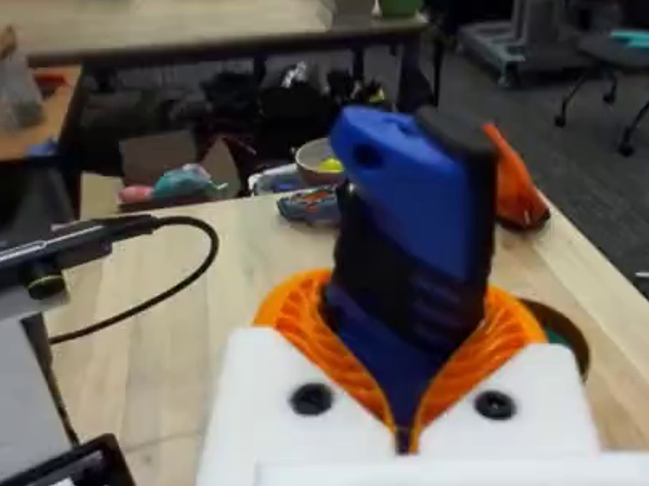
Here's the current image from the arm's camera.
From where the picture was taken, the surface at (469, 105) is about 3.457 meters away.
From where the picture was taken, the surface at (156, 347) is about 0.707 meters away.
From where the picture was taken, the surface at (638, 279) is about 2.006 meters away.
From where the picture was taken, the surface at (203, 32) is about 2.198 meters away.
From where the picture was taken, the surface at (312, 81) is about 2.848 meters away.
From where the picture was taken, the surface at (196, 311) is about 0.753 meters away.
